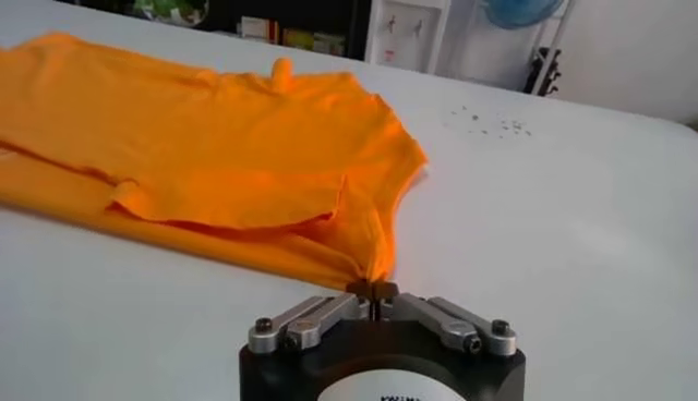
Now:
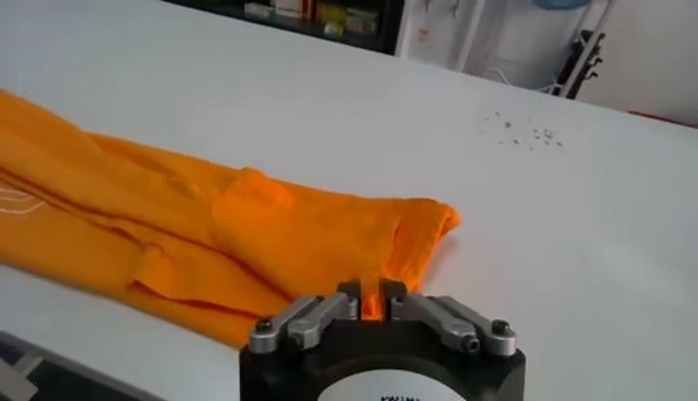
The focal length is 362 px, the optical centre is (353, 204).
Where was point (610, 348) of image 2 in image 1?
[609, 332]
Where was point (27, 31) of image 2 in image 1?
out of view
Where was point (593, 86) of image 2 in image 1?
[557, 95]
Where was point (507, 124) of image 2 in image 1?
[475, 117]
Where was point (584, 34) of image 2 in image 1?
[541, 51]
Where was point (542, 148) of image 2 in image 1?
[512, 137]
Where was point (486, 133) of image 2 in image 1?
[455, 125]
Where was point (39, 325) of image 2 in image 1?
out of view
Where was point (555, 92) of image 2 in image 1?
hidden
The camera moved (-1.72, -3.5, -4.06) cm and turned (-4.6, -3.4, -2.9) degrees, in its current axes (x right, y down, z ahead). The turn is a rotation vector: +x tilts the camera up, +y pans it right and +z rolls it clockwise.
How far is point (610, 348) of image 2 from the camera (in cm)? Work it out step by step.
Same point in image 1: (609, 332)
Lens distortion: small
Corrected for the turn = (609, 332) rotated by (4.6, 3.4, 2.9) degrees = (629, 318)
Disparity in y = 318 - 348 = -30 px
Pixels from centre = 318 - 204 = 114 px
Depth = (focal length × move down - pixels from centre × move ahead) / disparity = (362 × (-3.5) - 114 × (-4.06)) / (-30) = (-1267 - (-462.84)) / (-30) = -804.16 / (-30) = 26.8 cm
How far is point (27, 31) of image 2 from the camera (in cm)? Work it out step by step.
Same point in image 1: out of view, so can't triangulate
Depth by eye ≈ 54.4 cm
